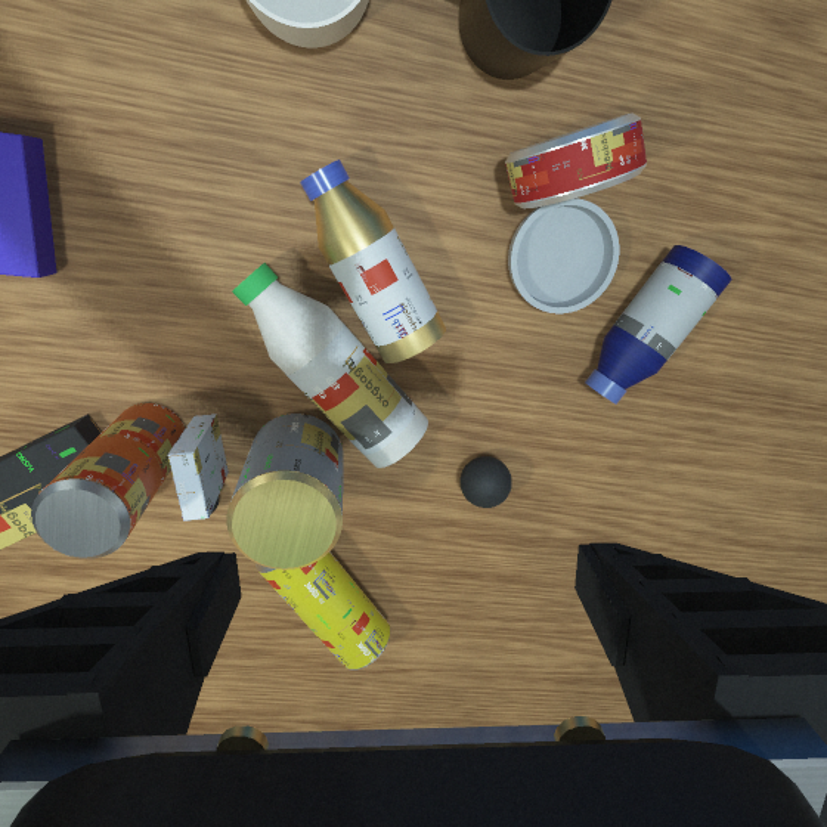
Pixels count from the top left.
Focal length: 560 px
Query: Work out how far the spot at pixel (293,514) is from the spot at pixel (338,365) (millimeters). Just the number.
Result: 104
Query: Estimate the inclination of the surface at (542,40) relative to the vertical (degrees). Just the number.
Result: 90
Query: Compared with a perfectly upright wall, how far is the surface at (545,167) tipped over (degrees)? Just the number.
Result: 46
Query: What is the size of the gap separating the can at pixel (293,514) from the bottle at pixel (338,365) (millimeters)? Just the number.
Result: 11
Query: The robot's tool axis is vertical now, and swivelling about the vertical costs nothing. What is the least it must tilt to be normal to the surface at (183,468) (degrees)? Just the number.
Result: 0
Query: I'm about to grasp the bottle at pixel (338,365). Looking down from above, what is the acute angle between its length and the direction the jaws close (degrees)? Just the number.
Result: 52
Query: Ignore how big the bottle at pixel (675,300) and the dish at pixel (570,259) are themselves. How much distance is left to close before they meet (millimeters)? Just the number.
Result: 23
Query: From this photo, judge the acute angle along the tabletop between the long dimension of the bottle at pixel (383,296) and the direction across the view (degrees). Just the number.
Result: 62
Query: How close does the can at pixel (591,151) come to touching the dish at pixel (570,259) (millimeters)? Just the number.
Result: 4
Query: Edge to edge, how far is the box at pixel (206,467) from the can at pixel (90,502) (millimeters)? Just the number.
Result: 7
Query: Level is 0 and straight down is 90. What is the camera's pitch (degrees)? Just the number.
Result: 68
